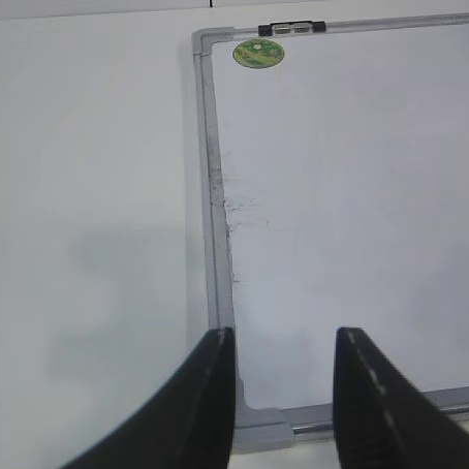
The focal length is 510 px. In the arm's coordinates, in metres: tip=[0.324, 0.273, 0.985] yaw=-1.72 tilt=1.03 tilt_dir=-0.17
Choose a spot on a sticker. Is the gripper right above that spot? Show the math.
Sticker: pixel (259, 55)
Spot straight below the gripper: below the picture
Offset right in the picture: about -0.014 m
Offset up in the picture: about 0.404 m
Picture right, in the arm's axes = (cos(yaw), sin(yaw)) = (cos(-1.72), sin(-1.72)) = (-0.149, -0.989)
Picture up, in the arm's axes = (-sin(yaw), cos(yaw)) = (0.989, -0.149)
Move = offset right * picture right + offset up * picture up = -0.014 * (-0.149, -0.989) + 0.404 * (0.989, -0.149) = (0.402, -0.046) m
New position = tip + move = (0.324, 0.273) + (0.402, -0.046) = (0.726, 0.227) m
Length of the move = sqrt(0.402^2 + (-0.046)^2) = 0.405 m
Lined up (within 0.02 m)? 0.405 >= 0.02, so no
